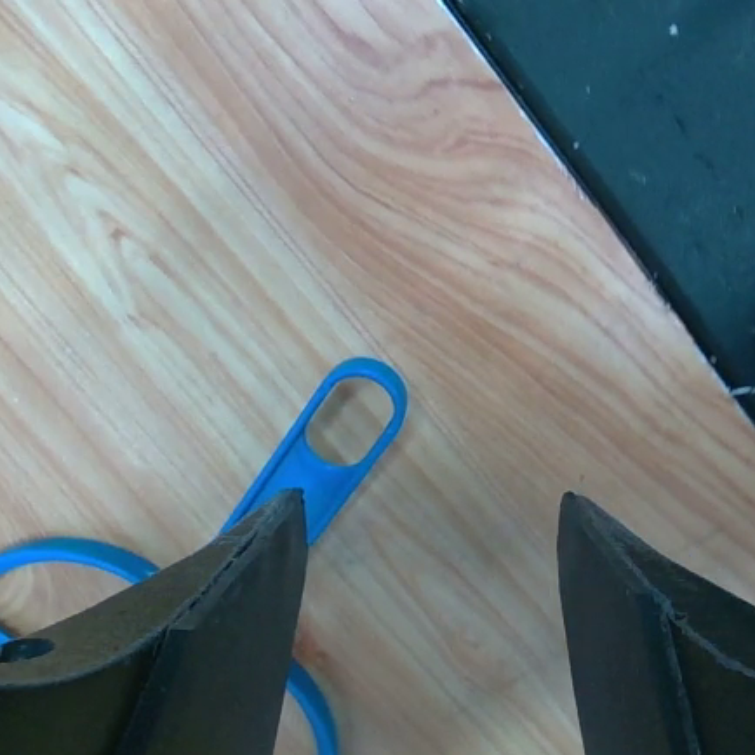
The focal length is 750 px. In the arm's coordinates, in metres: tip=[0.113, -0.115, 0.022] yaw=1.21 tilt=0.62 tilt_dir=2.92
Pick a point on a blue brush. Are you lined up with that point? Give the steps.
Blue brush: pixel (331, 427)
Going straight down, the gripper lands at: (439, 478)
Error right in the picture ≈ -0.024 m
Error up in the picture ≈ 0.011 m
Picture right, in the arm's axes = (cos(yaw), sin(yaw)) = (cos(1.21), sin(1.21)) = (0.353, 0.936)
Picture up, in the arm's axes = (-sin(yaw), cos(yaw)) = (-0.936, 0.353)
Move = error right × picture right + error up × picture up = -0.024 × (0.353, 0.936) + 0.011 × (-0.936, 0.353) = (-0.019, -0.019) m
New position = tip + move = (0.113, -0.115) + (-0.019, -0.019) = (0.094, -0.134) m
Distance to move = √((-0.019)² + (-0.019)²) = 0.027 m
Lined up (within 0.02 m)? 0.027 ≥ 0.02, so no
